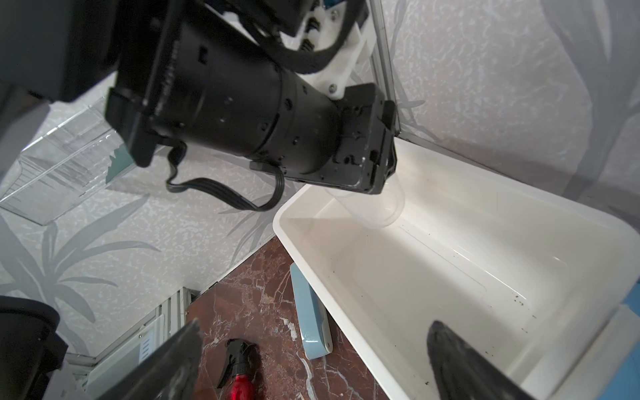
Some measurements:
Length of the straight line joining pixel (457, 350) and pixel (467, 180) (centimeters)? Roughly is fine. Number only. 26
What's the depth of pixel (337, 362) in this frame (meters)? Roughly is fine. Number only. 0.37
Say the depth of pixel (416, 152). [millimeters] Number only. 328
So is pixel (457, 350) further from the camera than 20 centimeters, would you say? no
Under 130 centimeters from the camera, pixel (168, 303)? yes
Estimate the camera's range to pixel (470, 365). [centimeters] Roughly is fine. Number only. 7
